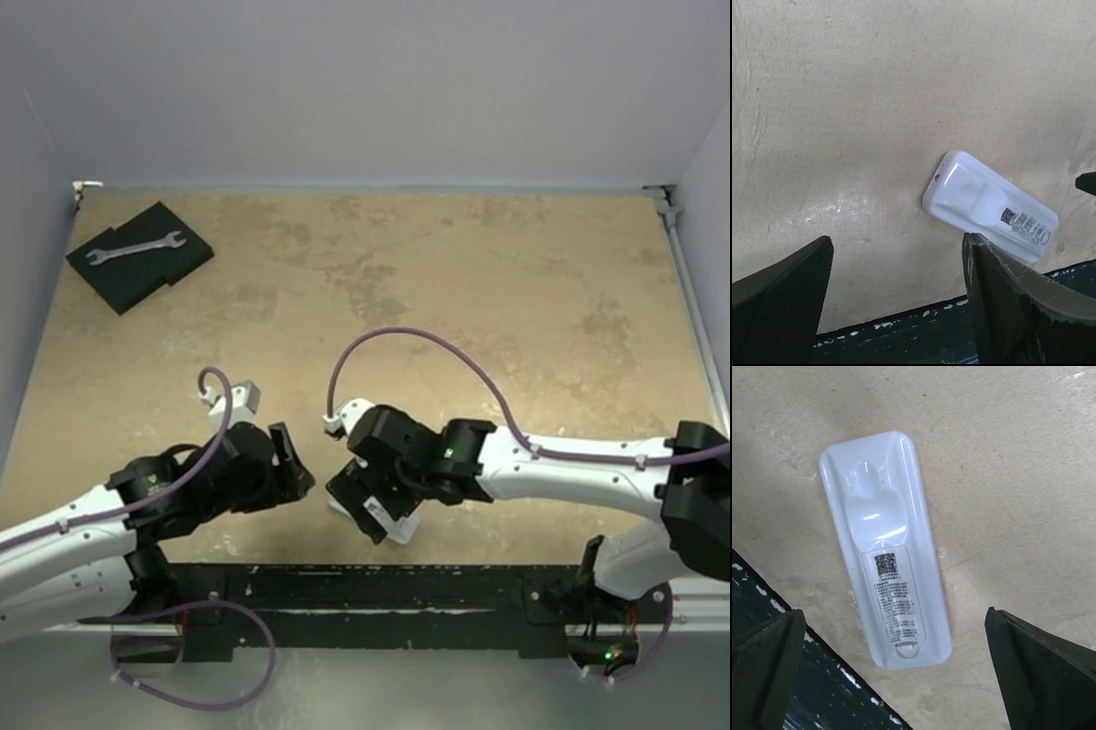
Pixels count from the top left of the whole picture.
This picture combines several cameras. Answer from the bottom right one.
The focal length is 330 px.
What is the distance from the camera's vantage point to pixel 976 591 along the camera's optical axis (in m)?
0.195

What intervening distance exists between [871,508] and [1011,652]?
90 mm

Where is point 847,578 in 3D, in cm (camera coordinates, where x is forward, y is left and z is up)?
(19.7, 4.0, -1.9)

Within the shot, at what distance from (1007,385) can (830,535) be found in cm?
12.1

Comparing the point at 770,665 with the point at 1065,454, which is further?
the point at 1065,454

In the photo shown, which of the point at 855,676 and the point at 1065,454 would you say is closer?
the point at 1065,454

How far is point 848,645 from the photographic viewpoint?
0.212 m

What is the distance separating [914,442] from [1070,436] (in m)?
0.078

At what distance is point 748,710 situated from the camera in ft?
0.290

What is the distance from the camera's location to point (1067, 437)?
6.59 inches

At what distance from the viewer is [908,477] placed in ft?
0.526

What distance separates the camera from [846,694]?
22.1 centimetres

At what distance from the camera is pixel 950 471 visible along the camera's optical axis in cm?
17.5

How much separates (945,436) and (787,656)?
12.6cm

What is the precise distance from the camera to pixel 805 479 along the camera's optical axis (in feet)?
0.593

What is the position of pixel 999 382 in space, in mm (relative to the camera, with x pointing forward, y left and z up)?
(161, -41, 80)
